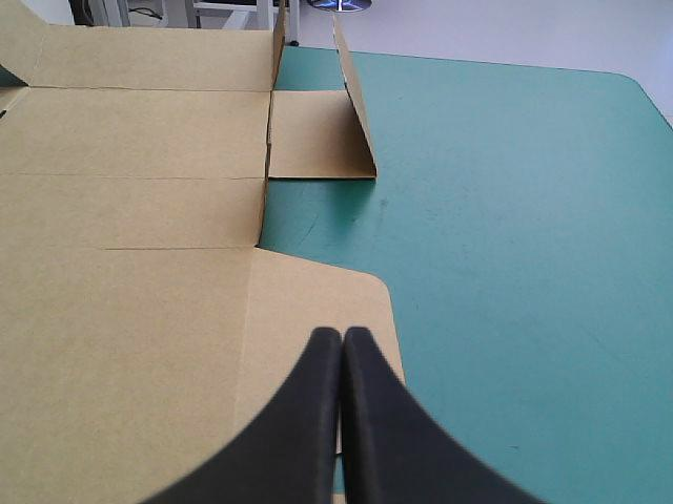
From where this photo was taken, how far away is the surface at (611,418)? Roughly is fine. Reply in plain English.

The z-distance from the camera to the surface at (611,418) is 30 cm.

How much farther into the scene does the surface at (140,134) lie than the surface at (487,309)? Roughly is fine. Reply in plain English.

Relative to the surface at (487,309), the surface at (140,134) is further back by 16 cm.

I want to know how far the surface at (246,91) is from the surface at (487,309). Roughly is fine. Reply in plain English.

Going straight from the surface at (246,91) to the surface at (487,309) covers 39 cm.

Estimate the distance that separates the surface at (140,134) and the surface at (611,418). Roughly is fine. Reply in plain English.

The distance from the surface at (140,134) to the surface at (611,418) is 46 cm.

